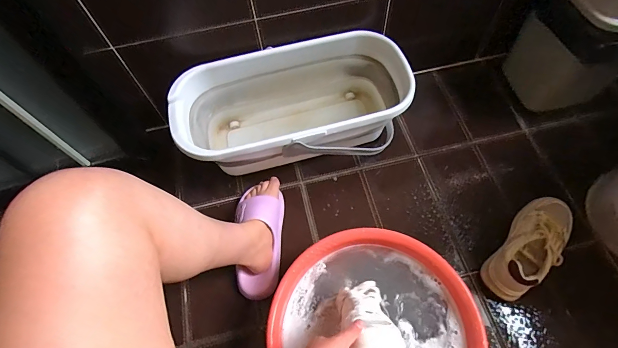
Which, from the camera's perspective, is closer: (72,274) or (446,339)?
(72,274)

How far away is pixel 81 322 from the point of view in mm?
303

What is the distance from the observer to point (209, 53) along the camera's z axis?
2.716 feet

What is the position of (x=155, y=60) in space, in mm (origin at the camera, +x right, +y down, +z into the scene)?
(-350, -258, 765)

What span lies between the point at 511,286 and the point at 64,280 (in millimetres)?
724

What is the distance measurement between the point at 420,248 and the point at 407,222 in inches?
5.82

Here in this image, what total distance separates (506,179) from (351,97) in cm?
48.6

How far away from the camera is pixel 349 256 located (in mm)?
660

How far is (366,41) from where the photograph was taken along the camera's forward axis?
0.778m

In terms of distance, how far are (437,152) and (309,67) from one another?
1.282 ft

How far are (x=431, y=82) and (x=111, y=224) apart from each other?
3.085 feet

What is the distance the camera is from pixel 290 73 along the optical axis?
0.859 meters

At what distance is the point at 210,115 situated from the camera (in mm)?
825

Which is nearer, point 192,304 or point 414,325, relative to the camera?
point 414,325

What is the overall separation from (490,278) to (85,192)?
0.714 metres

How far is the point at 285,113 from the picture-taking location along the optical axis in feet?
3.018

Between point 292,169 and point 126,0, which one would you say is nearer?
point 126,0

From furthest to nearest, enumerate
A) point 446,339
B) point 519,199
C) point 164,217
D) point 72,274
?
1. point 519,199
2. point 446,339
3. point 164,217
4. point 72,274

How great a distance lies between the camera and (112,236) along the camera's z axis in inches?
12.89

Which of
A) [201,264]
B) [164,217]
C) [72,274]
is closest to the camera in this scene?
[72,274]

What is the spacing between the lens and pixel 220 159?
0.680 metres

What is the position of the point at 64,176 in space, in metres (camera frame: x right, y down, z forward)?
(-0.244, 0.002, 0.335)

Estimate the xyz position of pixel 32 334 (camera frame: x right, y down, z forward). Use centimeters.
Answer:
(-24.0, 13.9, 29.1)
